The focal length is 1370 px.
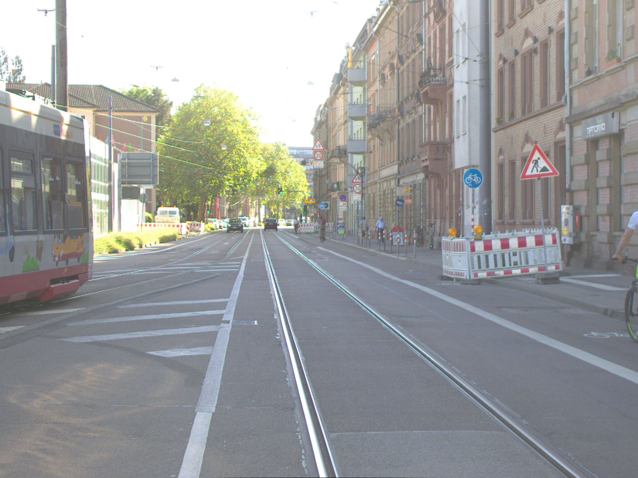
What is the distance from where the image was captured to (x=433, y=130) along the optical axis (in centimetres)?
7215

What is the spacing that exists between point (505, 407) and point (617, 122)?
23100 mm

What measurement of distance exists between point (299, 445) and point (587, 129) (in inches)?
1140

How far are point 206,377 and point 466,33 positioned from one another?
43.6 metres

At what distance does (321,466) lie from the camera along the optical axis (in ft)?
27.6

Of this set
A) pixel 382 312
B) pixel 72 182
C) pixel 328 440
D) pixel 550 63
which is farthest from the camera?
pixel 550 63

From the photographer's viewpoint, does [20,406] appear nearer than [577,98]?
Yes

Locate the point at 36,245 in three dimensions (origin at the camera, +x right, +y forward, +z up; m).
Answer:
(-4.19, 20.22, -0.10)

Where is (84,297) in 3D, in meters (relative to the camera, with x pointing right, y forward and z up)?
(-4.25, 24.78, -1.05)

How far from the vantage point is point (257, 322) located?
19.4m

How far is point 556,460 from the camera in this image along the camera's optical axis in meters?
8.66

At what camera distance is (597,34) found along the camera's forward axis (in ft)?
116

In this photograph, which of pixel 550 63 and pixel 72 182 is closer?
pixel 72 182

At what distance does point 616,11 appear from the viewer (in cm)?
3366

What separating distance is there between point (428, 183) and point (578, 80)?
126 ft

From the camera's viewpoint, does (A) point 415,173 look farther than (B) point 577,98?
Yes

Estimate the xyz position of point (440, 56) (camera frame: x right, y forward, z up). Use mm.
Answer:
(5757, 64505, 8580)

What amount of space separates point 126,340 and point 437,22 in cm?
5510

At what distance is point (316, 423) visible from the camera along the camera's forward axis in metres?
10.2

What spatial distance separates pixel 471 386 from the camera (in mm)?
12389

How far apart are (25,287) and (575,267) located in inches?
626

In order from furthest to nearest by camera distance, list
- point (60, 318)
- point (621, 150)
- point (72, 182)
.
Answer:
1. point (621, 150)
2. point (72, 182)
3. point (60, 318)

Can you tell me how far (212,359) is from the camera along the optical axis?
46.9ft
